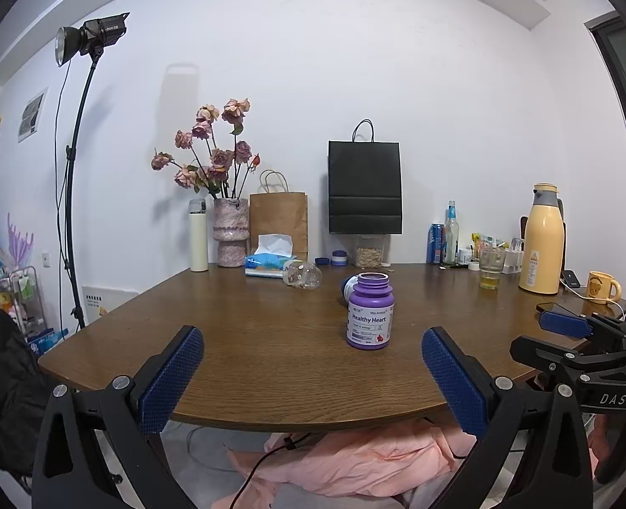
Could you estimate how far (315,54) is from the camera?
2.810 ft

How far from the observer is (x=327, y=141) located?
0.924 metres

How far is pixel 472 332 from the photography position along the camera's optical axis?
0.361 meters

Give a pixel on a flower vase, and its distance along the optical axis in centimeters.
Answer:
(229,233), 83.9 centimeters

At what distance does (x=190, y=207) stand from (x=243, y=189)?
240 mm

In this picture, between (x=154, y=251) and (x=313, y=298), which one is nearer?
(x=313, y=298)

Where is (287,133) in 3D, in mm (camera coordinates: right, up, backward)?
(-96, 463, -910)

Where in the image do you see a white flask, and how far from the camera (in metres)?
[198,236], 0.769 metres

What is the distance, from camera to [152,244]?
94.4 cm

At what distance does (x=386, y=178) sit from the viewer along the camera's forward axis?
82.4 centimetres

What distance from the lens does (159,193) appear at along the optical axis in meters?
0.914

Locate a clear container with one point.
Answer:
[302, 274]

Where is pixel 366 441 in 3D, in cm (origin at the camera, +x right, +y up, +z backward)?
(6.4, -22.1, -24.5)

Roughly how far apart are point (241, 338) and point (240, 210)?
573 millimetres

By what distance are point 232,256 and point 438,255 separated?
2.606 feet

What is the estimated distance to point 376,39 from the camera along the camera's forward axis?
852 millimetres

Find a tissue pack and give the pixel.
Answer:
[269,262]

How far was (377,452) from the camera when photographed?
0.769 feet

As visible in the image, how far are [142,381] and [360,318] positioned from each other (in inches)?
11.71

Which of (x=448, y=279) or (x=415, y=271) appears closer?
(x=448, y=279)

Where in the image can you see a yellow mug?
[601,286]

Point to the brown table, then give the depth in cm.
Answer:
(246, 346), 34.0 cm

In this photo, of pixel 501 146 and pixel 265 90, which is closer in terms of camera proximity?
pixel 265 90
